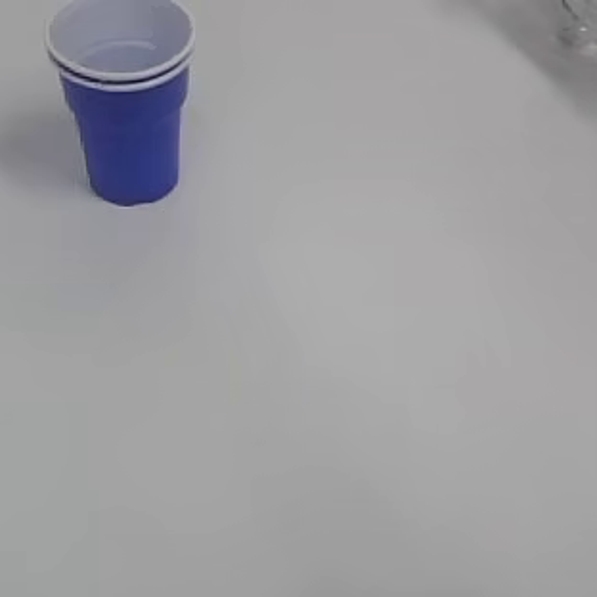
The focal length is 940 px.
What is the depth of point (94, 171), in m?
0.499
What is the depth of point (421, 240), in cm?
49.5
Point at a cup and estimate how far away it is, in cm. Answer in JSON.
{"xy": [121, 108], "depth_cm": 44.7}
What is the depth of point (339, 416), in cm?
43.0
